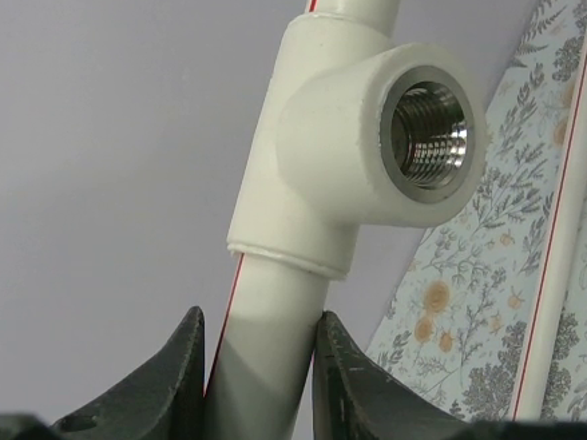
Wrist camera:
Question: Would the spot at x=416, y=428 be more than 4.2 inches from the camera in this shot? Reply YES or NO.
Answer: NO.

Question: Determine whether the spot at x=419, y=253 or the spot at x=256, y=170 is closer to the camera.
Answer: The spot at x=256, y=170.

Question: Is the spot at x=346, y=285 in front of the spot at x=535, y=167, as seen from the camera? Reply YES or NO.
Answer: NO.

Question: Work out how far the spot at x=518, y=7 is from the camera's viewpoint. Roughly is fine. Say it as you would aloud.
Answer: Twenty-four inches.

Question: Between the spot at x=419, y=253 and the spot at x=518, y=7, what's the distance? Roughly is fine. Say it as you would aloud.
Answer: Twelve inches.

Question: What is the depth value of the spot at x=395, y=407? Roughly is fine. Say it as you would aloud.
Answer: Three inches.

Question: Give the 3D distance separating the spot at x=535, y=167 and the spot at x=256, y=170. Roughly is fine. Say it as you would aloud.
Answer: Nineteen inches.

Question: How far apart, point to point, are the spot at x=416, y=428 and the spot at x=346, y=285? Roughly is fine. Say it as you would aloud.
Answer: Twenty-three inches.

